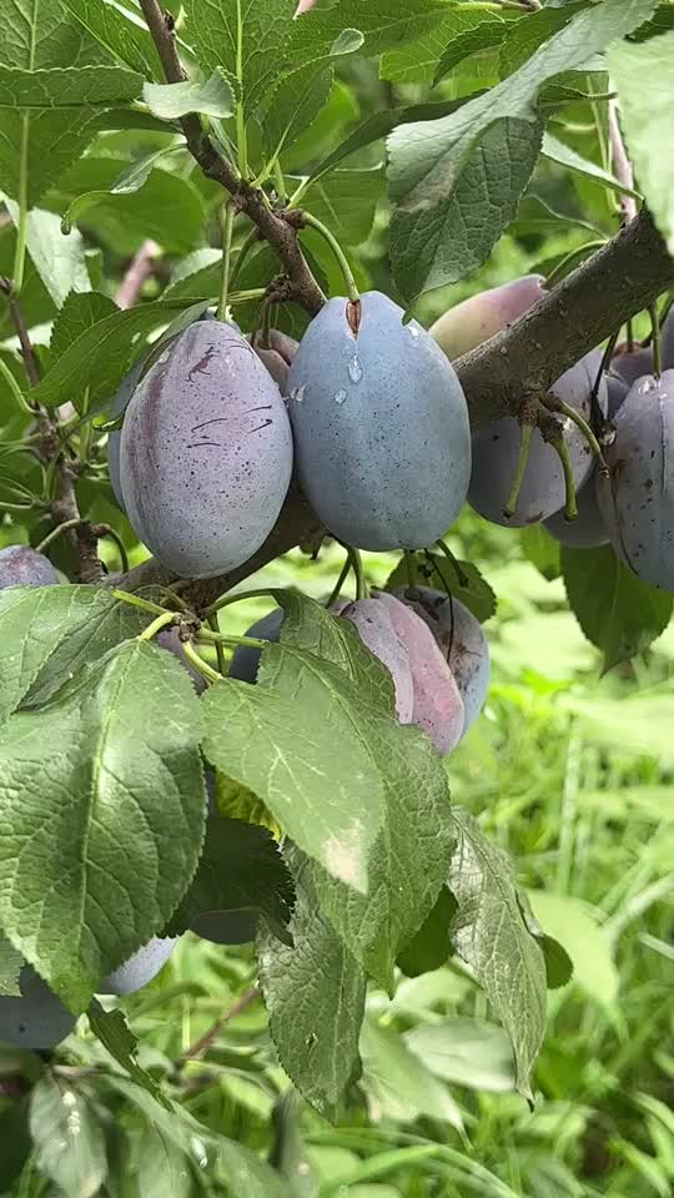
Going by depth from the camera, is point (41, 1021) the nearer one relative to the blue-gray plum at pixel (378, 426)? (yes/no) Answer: no
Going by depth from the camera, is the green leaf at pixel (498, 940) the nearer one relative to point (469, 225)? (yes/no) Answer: no
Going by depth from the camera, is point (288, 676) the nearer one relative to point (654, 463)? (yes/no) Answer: yes
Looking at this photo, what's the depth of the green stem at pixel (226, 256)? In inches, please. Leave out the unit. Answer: 15
